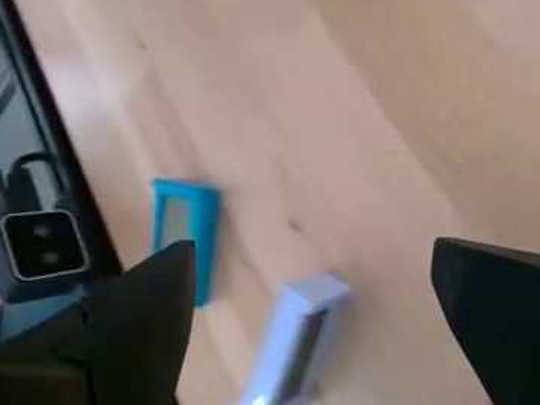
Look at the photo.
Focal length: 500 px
Operator: Give the along-axis distance from the fingertip plane to the stick near (295, 349). Answer in a sentence.
Robot: That'd be 5.9cm.
Operator: Is the robot's tool lined up with the stick near (295, 349), allowing 4.3cm of error? Answer yes or no.
Robot: No.
